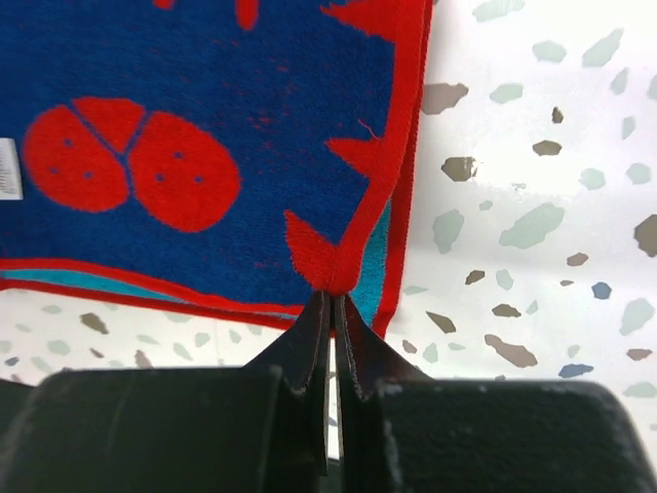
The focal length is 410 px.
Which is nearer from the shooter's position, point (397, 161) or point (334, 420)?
point (334, 420)

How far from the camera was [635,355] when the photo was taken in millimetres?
195

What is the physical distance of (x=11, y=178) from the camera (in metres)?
0.203

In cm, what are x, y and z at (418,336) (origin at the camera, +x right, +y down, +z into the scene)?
(4.3, 4.4, 21.5)

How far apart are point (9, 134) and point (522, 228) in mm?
246

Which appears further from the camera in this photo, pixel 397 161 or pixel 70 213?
pixel 70 213

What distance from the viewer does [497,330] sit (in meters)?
0.203

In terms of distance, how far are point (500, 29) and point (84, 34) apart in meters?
0.165

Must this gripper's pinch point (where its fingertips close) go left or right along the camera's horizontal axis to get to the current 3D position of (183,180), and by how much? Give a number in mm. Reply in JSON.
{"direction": "left", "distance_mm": 70}

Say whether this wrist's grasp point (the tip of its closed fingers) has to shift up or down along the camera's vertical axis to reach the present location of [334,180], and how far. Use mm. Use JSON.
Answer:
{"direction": "up", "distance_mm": 49}

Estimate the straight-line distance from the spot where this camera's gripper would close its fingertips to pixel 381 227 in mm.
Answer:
48

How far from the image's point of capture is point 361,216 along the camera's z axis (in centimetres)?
17.7

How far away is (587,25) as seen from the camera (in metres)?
0.137

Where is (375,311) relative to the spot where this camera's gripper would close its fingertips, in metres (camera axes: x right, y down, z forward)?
(0.021, 0.012, 0.055)

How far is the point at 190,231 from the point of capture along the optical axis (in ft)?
0.657

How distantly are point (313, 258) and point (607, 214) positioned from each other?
127mm

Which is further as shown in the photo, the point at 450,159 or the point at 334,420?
the point at 450,159

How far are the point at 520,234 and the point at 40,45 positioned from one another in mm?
224

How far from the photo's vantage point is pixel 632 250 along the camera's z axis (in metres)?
0.171

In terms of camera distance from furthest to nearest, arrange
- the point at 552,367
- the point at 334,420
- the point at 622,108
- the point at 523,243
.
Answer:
the point at 552,367
the point at 523,243
the point at 622,108
the point at 334,420

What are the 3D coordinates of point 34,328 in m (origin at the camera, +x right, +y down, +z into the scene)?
(-0.208, 0.052, 0.275)

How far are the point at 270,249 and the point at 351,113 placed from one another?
0.245ft

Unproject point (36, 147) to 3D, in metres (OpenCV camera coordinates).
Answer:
(-0.147, -0.052, 0.195)

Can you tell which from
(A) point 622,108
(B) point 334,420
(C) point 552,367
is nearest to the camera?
(B) point 334,420

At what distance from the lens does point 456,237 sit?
18.4cm

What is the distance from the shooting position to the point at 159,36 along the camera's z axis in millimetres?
160

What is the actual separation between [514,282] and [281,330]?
0.125 meters
